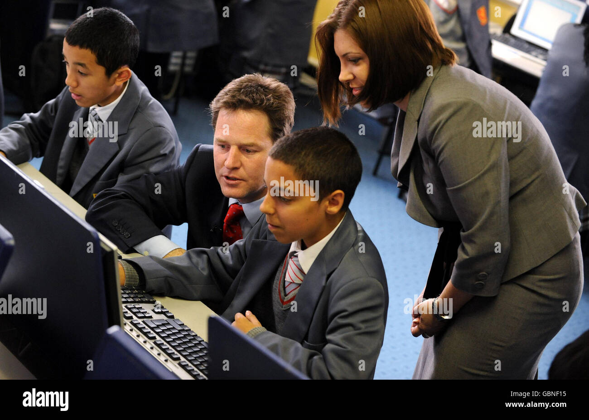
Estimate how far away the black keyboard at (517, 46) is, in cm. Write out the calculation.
Edge pixels: (492, 35), (547, 57)
Actual size ≈ 15.1 cm
Size in pixels = √((547 − 492)² + (57 − 35)²) = 59 px
Focal length ≈ 2940 px
Distance = focal length × actual size / size in pixels = 2940 × 15.1 / 59 = 752.4 cm
